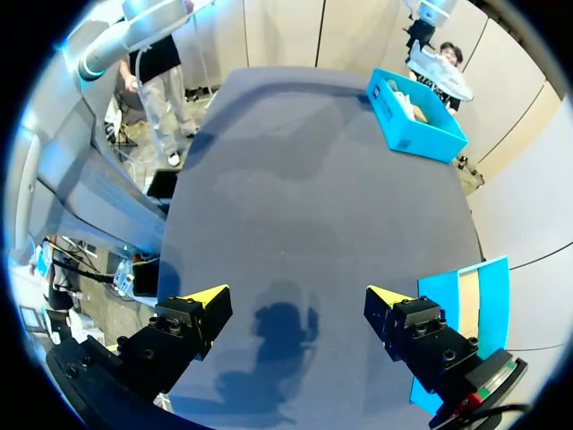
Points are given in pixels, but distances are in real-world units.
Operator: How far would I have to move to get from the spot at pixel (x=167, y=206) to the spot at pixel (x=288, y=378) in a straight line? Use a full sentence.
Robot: Measured in 3D, the distance from the spot at pixel (x=167, y=206) to the spot at pixel (x=288, y=378) is 105.5 cm.
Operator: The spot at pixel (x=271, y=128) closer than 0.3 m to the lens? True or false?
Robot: false
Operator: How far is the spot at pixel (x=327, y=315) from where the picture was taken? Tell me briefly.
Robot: The spot at pixel (x=327, y=315) sits 35.9 cm from the camera.
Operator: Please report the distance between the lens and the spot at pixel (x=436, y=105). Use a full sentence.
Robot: Looking through the camera, the spot at pixel (x=436, y=105) is about 53.9 cm away.
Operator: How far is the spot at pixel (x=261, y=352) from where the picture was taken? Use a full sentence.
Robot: In camera coordinates, the spot at pixel (x=261, y=352) has a depth of 32.1 cm.
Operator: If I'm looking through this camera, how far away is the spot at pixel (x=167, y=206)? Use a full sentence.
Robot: The estimated depth of the spot at pixel (x=167, y=206) from the camera is 91.4 cm.
